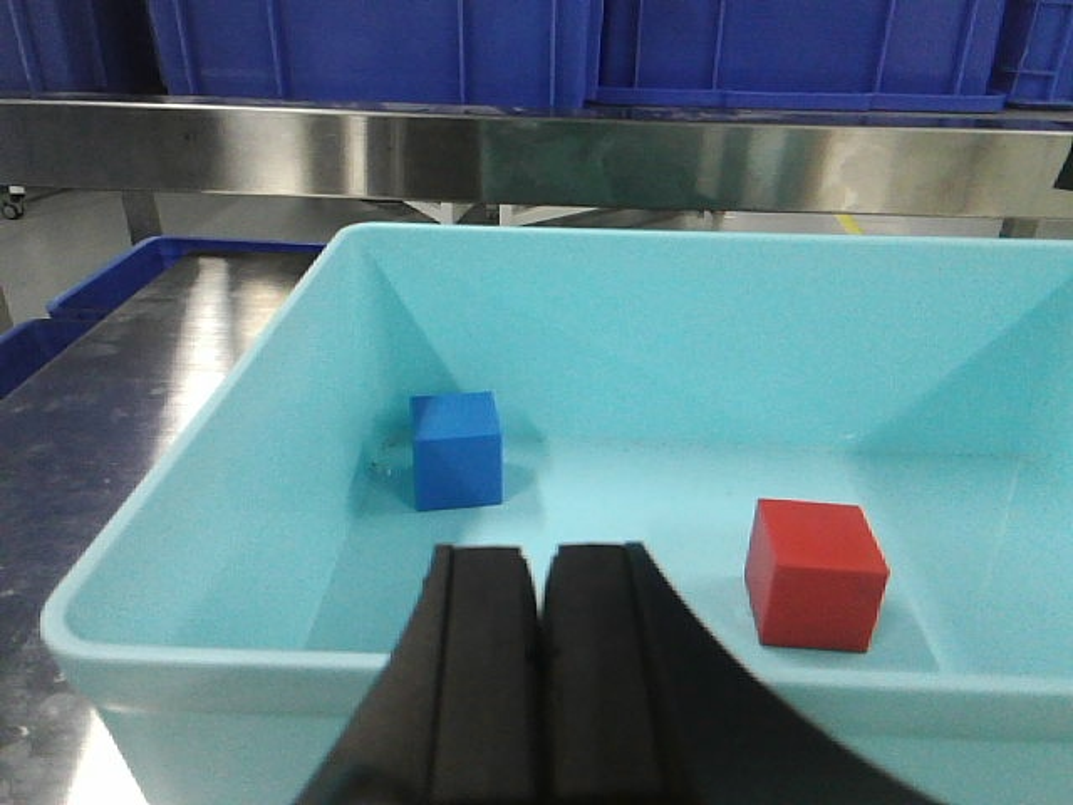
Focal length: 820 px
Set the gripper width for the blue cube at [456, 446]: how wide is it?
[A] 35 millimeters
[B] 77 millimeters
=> [A] 35 millimeters
